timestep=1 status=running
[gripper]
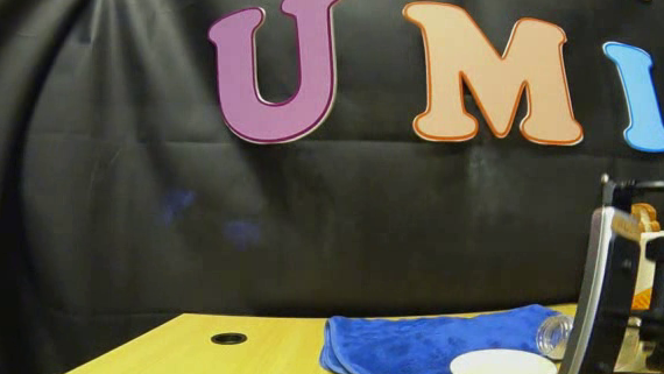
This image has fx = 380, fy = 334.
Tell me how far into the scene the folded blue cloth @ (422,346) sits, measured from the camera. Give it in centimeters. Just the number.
37.2
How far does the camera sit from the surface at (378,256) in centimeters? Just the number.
61.4
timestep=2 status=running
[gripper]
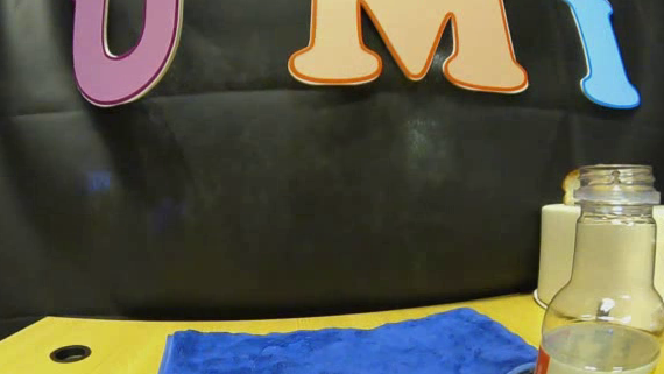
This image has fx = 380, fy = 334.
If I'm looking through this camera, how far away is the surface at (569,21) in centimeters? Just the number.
48.7
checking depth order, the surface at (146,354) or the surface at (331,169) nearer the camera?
surface at (146,354)
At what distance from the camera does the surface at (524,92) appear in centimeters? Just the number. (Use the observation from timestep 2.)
48.0
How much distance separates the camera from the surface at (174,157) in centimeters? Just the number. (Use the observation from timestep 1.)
65.2
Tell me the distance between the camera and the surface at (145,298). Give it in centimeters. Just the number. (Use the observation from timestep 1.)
61.0
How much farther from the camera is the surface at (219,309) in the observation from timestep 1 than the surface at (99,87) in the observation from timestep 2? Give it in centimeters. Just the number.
19.4
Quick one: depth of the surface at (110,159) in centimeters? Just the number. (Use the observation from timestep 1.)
61.2
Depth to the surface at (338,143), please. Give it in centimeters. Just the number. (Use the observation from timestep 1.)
62.4
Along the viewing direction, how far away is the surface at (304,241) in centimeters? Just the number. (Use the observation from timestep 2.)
47.0
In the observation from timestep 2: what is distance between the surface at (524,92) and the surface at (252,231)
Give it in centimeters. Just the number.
44.3
